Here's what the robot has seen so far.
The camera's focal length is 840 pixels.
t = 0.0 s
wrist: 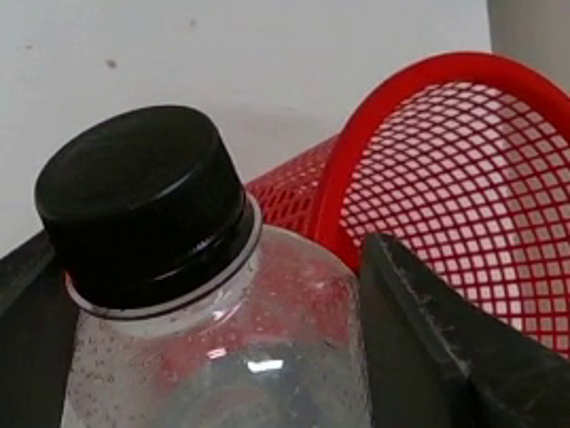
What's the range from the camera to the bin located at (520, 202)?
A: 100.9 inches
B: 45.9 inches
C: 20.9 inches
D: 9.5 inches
C
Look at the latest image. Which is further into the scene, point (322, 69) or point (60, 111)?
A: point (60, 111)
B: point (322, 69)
B
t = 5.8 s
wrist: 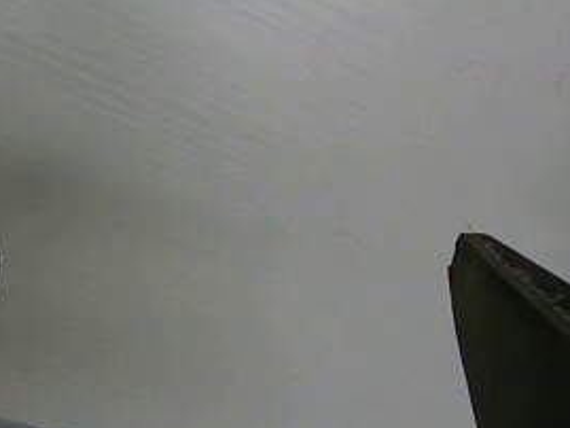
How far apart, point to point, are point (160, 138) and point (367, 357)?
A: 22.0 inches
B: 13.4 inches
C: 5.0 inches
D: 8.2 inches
C
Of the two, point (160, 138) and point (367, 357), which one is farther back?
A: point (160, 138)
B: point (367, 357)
B
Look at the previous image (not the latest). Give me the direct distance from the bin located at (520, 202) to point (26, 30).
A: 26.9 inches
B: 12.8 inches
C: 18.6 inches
B
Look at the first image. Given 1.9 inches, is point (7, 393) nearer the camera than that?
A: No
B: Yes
A
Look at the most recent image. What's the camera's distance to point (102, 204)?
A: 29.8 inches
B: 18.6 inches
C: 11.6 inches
C
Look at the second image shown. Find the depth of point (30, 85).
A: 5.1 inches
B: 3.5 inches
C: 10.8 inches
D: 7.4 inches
C
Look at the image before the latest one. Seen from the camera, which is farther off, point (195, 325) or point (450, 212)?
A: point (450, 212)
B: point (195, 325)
A
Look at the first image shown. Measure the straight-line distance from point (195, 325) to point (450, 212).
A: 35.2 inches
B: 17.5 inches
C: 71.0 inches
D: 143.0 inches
B
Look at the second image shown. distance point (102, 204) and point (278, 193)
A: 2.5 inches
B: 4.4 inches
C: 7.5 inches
A
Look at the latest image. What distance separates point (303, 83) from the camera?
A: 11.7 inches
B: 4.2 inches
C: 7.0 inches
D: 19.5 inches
A
